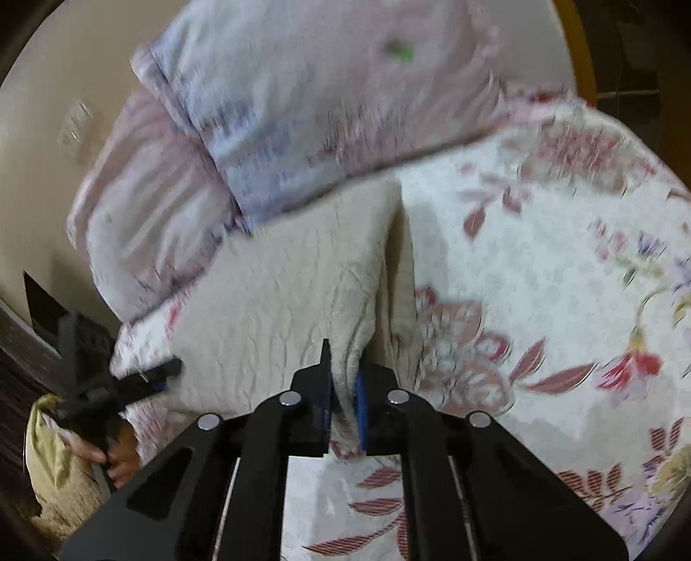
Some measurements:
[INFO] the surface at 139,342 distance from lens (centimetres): 43.4
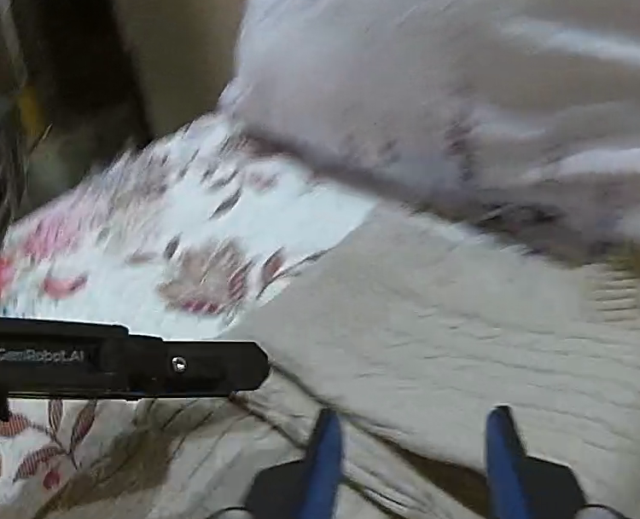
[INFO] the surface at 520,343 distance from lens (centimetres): 21.7
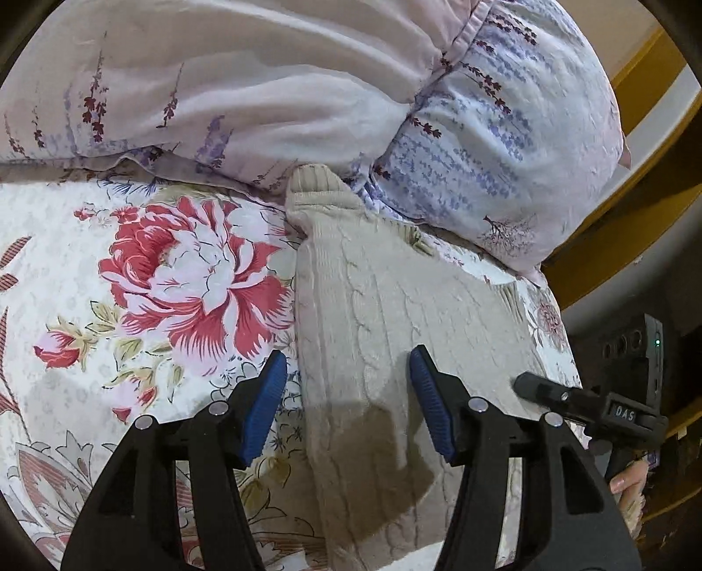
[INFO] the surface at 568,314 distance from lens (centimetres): 126.5
